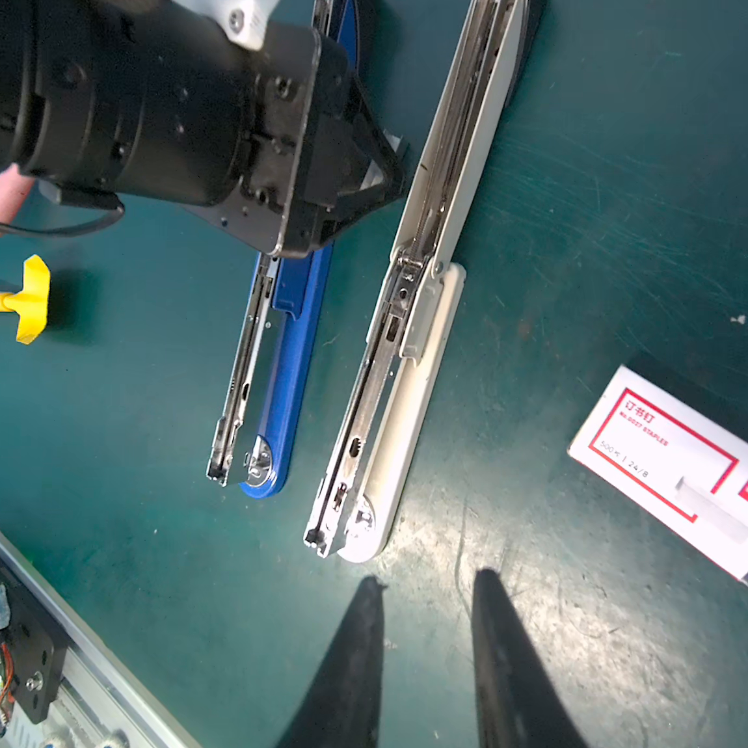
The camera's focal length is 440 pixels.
[request] Is the blue stapler at pixel column 288, row 366 past the 0.4 meters mark from the gripper's fingertips when measured in a straight line? True or false?
[reply] false
[request] which way does the blue stapler at pixel column 288, row 366 need to move to get to the white stapler at pixel column 404, row 393? left or right?
[reply] right
